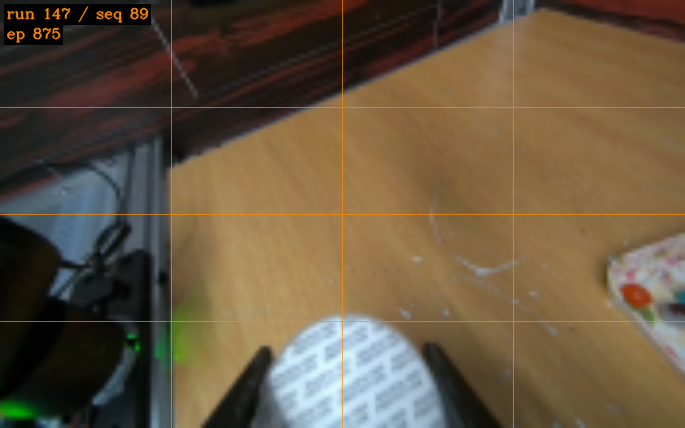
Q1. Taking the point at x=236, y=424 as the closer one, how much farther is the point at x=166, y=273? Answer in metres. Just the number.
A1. 0.198

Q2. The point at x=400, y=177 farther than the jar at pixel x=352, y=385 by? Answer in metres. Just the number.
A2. 0.220

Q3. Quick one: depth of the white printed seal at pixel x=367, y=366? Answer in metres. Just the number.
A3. 0.069

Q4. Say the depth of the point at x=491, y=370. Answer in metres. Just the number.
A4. 0.172

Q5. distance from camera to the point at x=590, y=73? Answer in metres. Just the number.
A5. 0.349

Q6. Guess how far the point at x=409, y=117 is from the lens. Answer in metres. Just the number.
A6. 0.349

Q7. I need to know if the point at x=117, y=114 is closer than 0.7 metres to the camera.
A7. Yes.

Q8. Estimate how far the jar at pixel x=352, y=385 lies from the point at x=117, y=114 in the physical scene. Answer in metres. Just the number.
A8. 0.470

